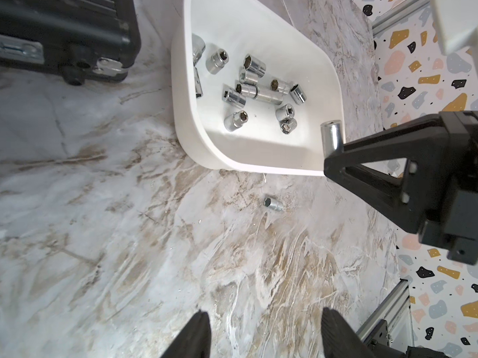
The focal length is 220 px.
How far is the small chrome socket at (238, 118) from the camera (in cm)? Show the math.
True size: about 3.0 cm
Opposite edges: (225, 127), (247, 114)
Apparent size = sqrt((247 - 225)^2 + (127 - 114)^2) = 26 px
Depth = focal length * true size / apparent size = 220 * 3.0 / 26 = 25.4 cm
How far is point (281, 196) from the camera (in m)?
0.32
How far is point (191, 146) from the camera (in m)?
0.20
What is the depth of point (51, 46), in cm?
13.2
